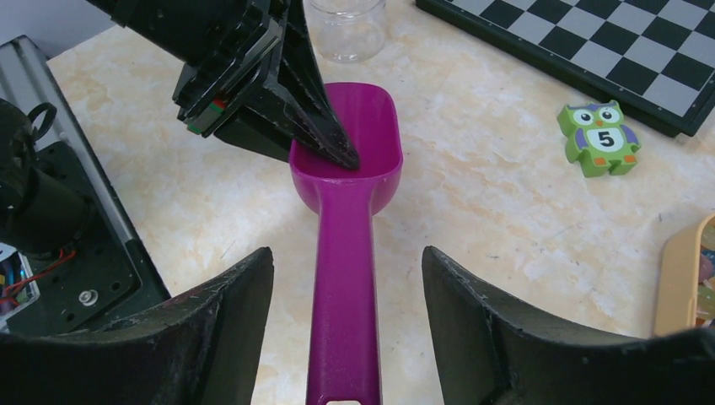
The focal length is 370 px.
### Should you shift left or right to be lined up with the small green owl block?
right

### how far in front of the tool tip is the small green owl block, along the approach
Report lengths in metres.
0.162

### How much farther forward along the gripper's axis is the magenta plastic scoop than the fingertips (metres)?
0.025

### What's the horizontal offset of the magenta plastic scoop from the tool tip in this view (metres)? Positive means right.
-0.001

